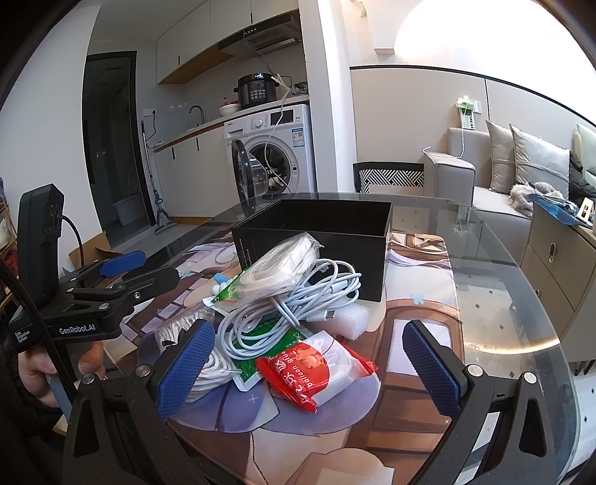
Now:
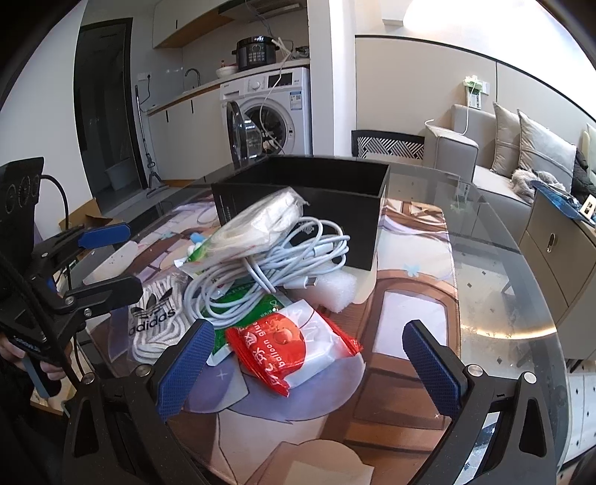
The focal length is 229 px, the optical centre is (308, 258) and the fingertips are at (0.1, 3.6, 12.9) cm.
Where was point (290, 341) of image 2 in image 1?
[315, 366]
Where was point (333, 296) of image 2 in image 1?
[350, 325]
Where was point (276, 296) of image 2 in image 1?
[299, 329]
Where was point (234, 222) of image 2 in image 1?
[259, 265]
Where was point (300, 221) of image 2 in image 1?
[317, 263]
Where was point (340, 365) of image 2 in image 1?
[358, 384]
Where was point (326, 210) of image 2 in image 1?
[338, 251]
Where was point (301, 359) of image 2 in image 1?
[326, 380]
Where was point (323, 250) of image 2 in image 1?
[339, 287]
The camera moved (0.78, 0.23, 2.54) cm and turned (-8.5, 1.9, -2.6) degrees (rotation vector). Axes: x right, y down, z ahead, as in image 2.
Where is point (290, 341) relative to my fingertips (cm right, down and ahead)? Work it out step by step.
Same point in image 1: (315, 366)
Lens distortion: too large to triangulate
Estimated depth ≈ 13.1 cm
Right of the camera ≈ -1.1 cm
Down from the camera ≈ 5.0 cm
From the fingertips = (right, down, depth) - fingertips = (-1.1, 5.0, 13.1) - (0.1, 3.6, 12.9) = (-1.2, 1.4, 0.2) cm
Between the fingers? maybe
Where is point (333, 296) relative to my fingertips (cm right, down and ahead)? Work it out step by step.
Same point in image 1: (350, 325)
Lens distortion: small
Without the rotation = (350, 325) rotated by (8.5, -1.9, 2.6) degrees = (339, 291)
Disparity in x = 339 - 333 = 6 px, too small to triangulate
Estimated depth ≈ 15.1 cm
Right of the camera = (x - centre x) * depth / focal length = (333 - 308) * 15.1 / 229 = 1.6 cm
Down from the camera = (y - centre y) * depth / focal length = (296 - 258) * 15.1 / 229 = 2.5 cm
From the fingertips = (right, down, depth) - fingertips = (1.6, 2.5, 15.1) - (0.1, 3.6, 12.9) = (1.5, -1.1, 2.2) cm
Between the fingers? no
